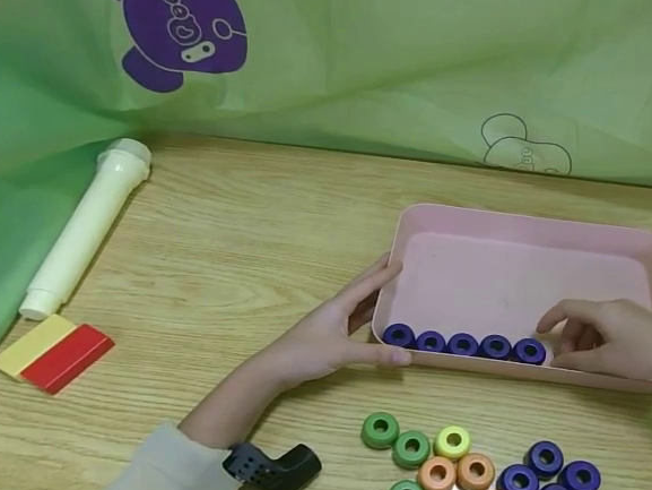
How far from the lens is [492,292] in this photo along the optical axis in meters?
0.494

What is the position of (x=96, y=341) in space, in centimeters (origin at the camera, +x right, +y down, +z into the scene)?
(-18.7, 9.0, 49.6)

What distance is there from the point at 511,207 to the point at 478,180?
0.062 metres

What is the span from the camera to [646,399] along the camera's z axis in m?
0.406

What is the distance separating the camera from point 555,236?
505 millimetres

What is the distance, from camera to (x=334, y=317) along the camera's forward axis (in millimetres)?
426

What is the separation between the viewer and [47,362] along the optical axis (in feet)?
1.604

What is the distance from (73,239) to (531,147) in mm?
467

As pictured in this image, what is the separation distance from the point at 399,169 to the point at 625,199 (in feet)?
0.888

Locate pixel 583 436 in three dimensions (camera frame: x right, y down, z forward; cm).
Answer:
(20.7, 17.4, 39.5)

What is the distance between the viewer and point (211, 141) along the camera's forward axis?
695 millimetres

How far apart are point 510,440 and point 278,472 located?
0.179m

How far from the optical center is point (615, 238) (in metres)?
0.491

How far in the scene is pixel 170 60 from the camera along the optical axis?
0.570m

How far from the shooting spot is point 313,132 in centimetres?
66.2

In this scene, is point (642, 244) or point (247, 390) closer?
point (247, 390)

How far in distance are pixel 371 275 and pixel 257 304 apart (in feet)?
0.393

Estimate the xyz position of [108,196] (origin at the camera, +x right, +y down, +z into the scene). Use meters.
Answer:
(-0.208, -0.053, 0.586)

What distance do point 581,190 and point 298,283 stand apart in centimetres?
35.1

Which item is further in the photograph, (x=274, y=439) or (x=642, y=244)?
(x=642, y=244)
